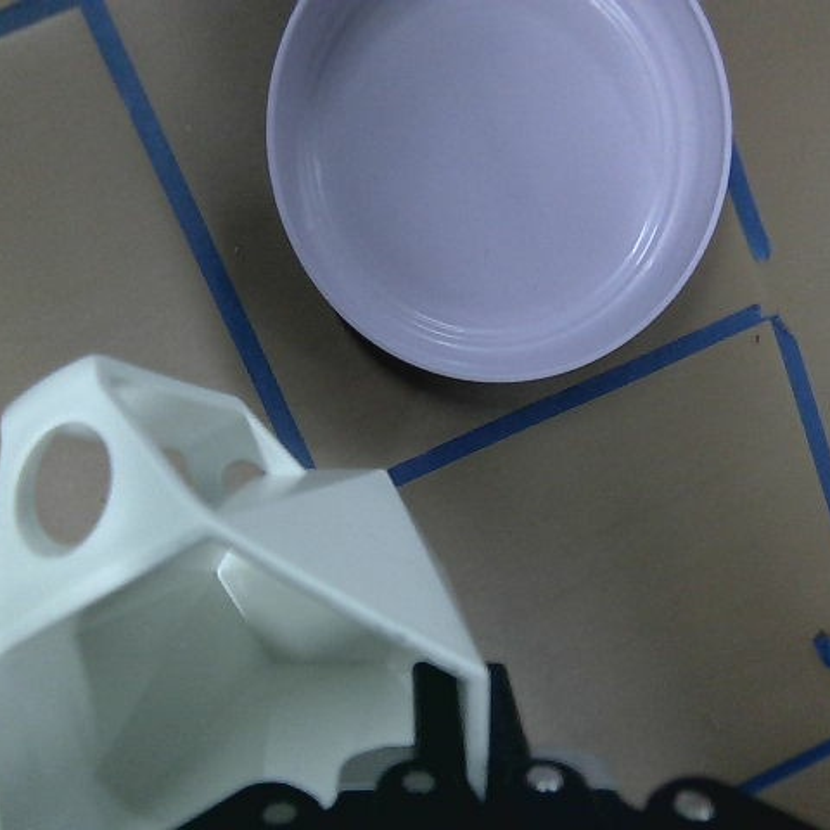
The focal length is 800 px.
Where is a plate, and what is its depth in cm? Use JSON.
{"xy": [498, 172], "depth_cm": 35.4}
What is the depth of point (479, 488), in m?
0.382
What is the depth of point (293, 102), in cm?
32.4
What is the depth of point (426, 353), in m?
0.346
